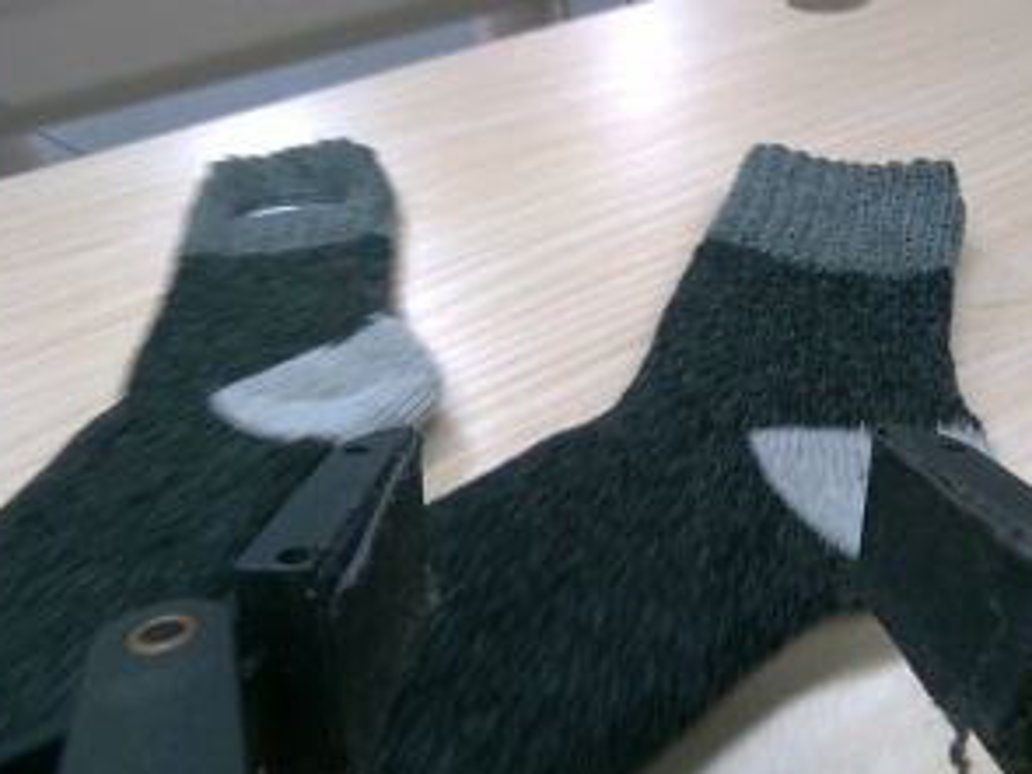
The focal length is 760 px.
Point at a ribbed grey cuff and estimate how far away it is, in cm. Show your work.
Location: (837, 218)
Opposite edges: (724, 203), (964, 224)
Apparent size = √((964 - 724)² + (224 - 203)²) = 241 px
Physical size ≈ 8.2 cm
Depth = focal length × physical size / apparent size = 760 × 8.2 / 241 = 25.9 cm
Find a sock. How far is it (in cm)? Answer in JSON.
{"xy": [641, 555], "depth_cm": 17.7}
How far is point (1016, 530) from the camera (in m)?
0.07
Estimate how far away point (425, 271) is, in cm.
27.5
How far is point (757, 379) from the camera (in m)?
0.21
